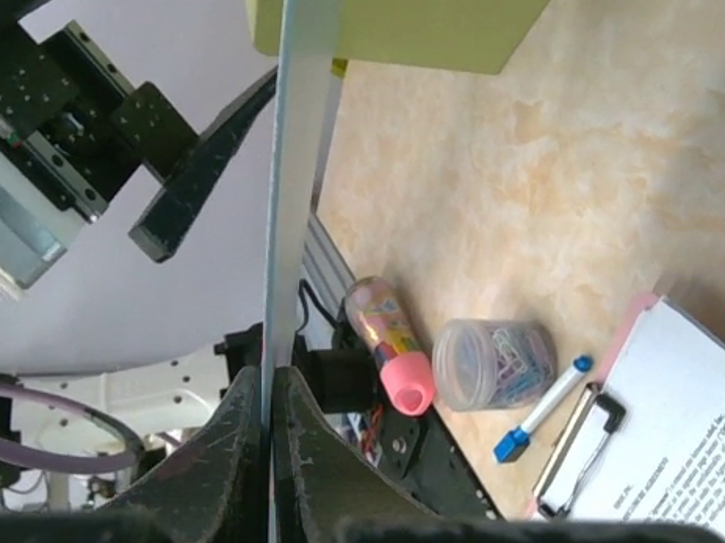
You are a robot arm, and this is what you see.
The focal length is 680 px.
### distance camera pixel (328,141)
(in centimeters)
around 81.6 cm

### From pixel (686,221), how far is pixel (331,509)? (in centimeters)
around 32.7 cm

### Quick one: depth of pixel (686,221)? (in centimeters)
around 35.1 cm

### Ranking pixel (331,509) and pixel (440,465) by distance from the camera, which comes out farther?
pixel (440,465)

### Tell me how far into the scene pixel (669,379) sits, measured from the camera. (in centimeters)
around 33.5 cm

